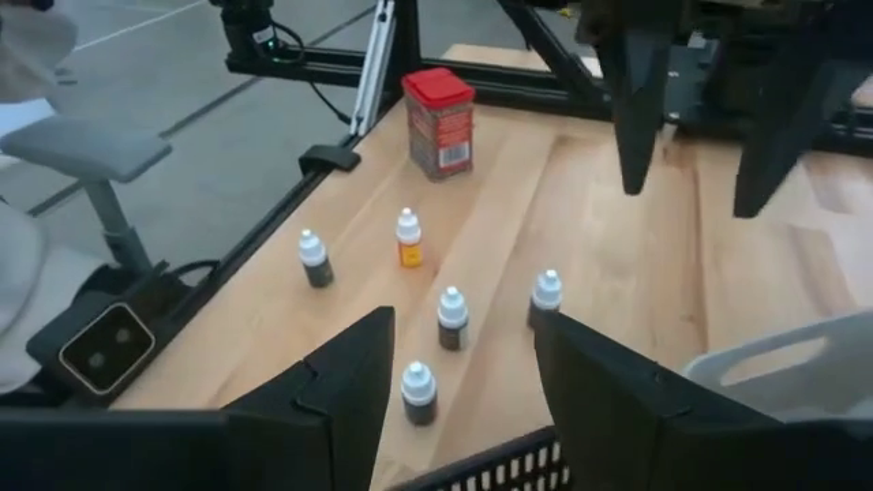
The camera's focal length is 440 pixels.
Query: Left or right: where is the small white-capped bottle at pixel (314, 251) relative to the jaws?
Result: Hmm, left.
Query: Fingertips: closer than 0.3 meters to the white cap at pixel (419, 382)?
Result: yes
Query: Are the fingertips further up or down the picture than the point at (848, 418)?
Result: The fingertips are further up in the picture.
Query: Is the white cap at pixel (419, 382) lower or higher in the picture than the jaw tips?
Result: In the picture, the white cap at pixel (419, 382) appears lower than the jaw tips.
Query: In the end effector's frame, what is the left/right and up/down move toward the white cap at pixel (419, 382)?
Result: It's 1.8 centimeters to the left and 8.6 centimeters down.
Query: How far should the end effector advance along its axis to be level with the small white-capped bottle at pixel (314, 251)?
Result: That'd be 19.0 centimeters.
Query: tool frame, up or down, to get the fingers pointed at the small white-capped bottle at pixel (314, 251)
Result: Move down.
